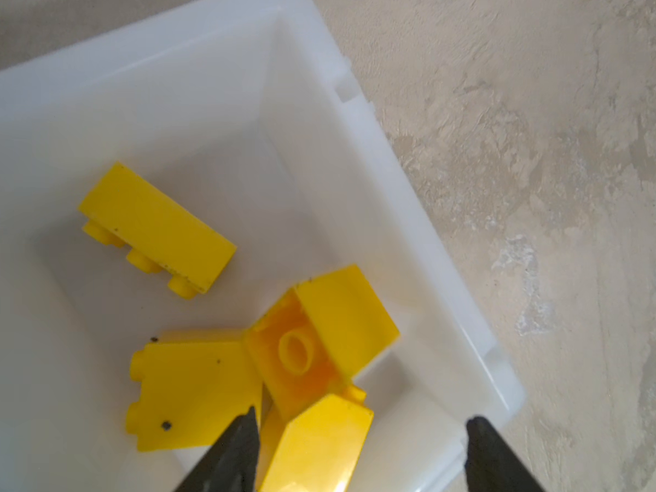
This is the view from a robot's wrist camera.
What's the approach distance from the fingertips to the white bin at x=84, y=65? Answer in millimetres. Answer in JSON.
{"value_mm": 29}
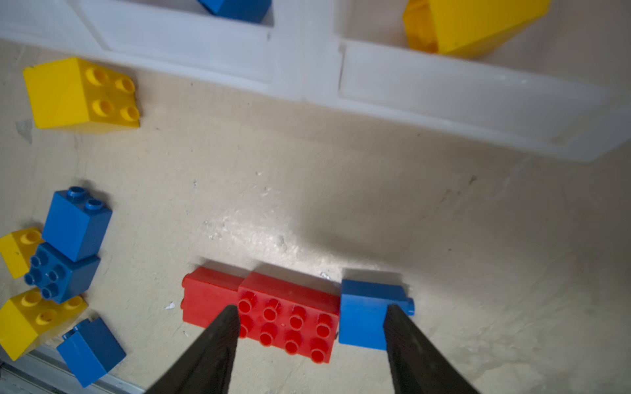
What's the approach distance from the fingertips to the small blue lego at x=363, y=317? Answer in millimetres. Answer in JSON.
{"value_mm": 25}
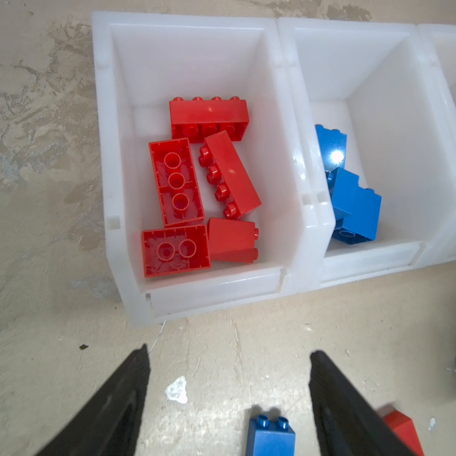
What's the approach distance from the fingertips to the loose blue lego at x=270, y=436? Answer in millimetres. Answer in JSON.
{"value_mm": 38}
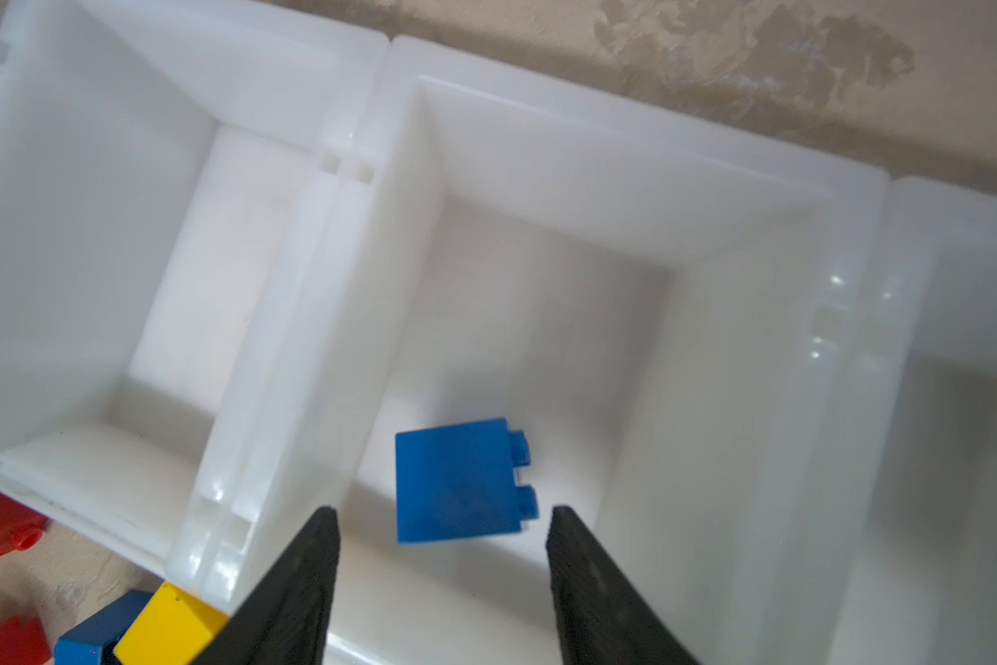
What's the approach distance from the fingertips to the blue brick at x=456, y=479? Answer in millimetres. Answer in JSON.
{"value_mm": 31}
